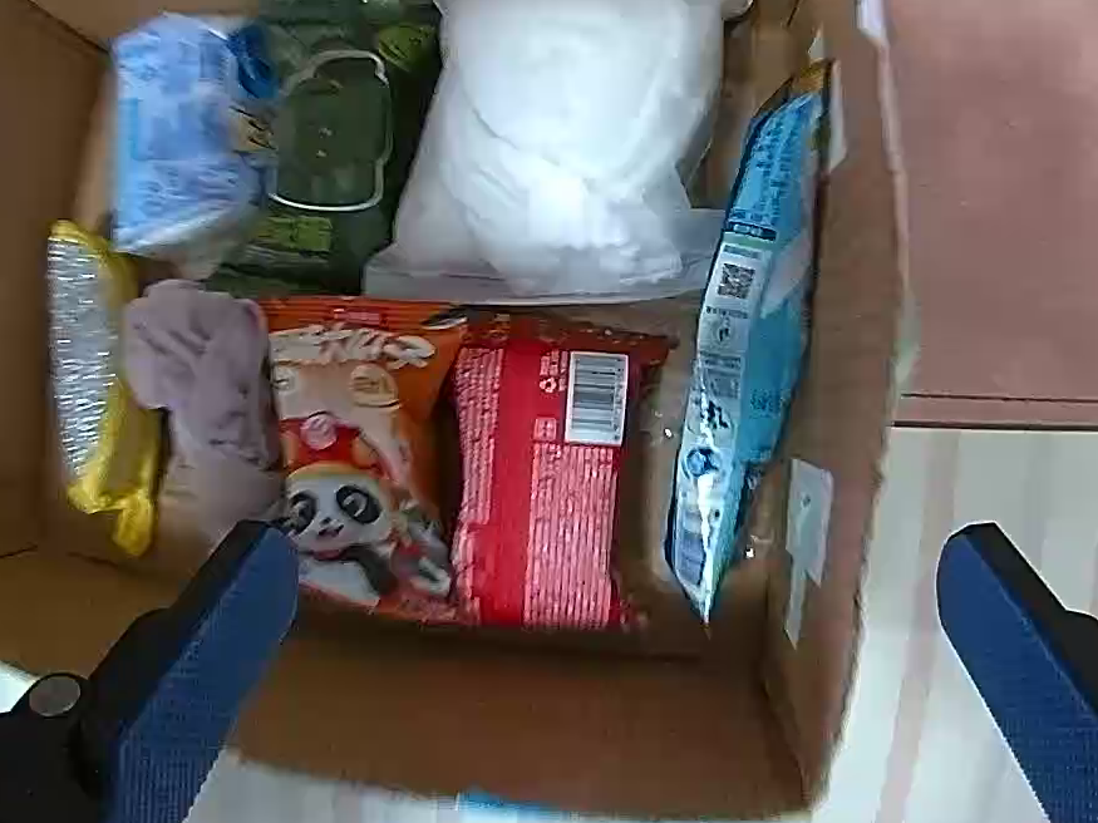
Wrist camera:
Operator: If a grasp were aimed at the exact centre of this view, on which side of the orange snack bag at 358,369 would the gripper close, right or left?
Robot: right
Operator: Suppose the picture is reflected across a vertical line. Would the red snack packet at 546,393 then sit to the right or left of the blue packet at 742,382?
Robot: right
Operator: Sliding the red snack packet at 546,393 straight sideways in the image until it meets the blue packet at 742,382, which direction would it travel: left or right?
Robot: right
